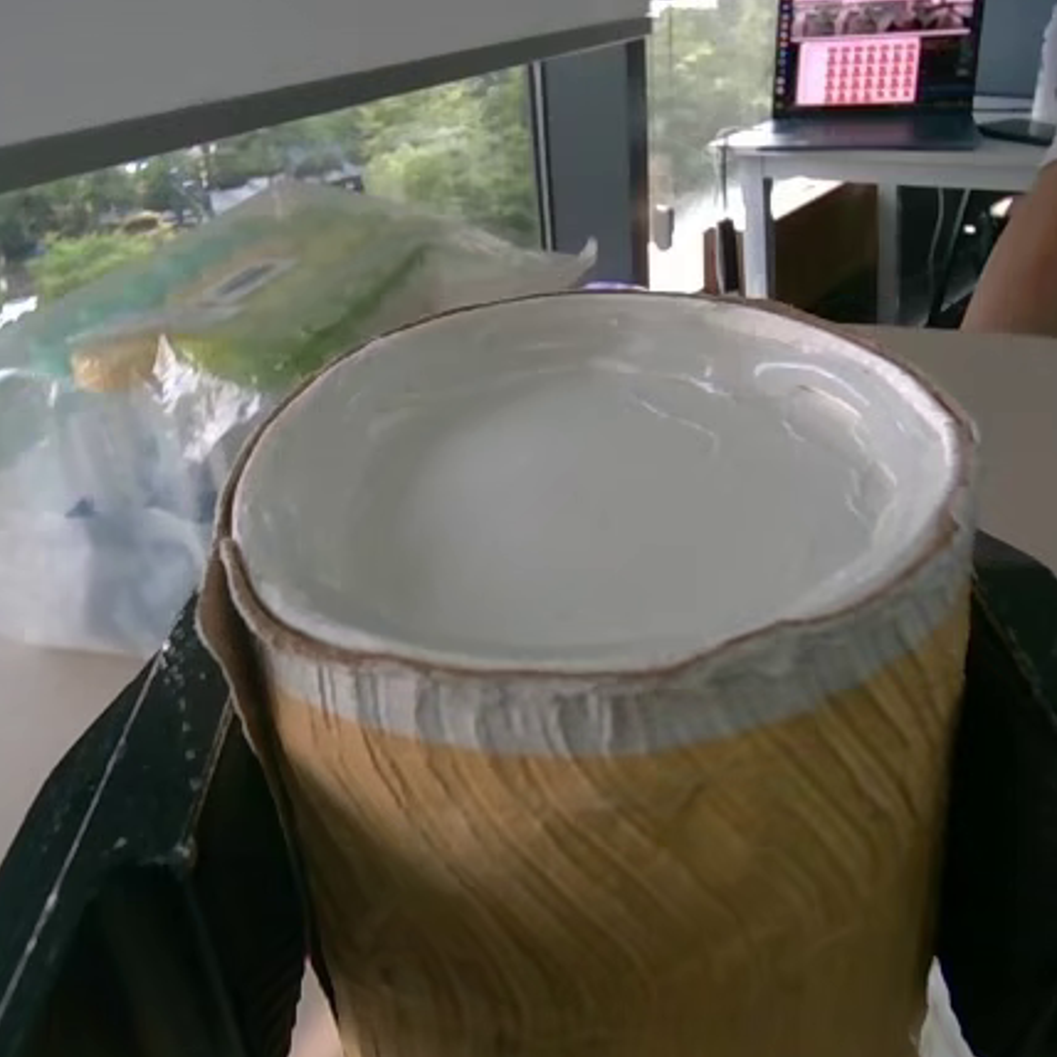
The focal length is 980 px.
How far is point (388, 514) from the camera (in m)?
0.075
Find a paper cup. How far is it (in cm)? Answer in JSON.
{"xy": [601, 571], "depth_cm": 6.8}
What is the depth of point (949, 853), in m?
0.071
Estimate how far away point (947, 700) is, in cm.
6.5
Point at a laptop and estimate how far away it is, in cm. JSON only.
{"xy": [880, 53], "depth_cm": 130.7}
